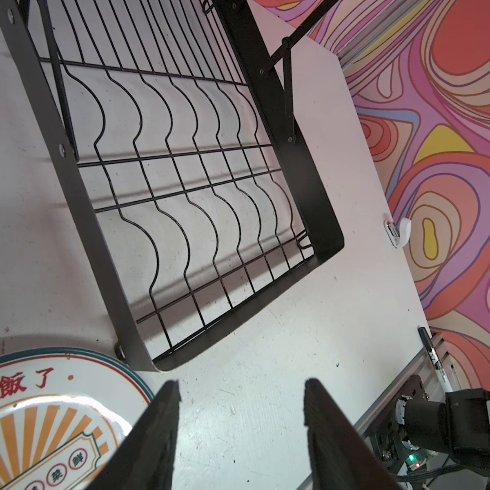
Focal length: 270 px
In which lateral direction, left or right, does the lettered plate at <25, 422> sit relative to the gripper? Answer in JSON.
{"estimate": "left"}
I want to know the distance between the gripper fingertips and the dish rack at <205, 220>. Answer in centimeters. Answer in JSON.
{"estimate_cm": 21.7}
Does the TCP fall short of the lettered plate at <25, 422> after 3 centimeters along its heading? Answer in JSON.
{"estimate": true}
